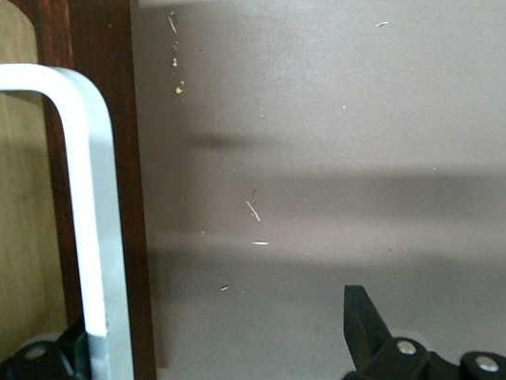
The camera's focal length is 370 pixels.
<question>Do you know how far the fingertips are from the white handle at (x=85, y=208)?</question>
<answer>About 8.1 cm.</answer>
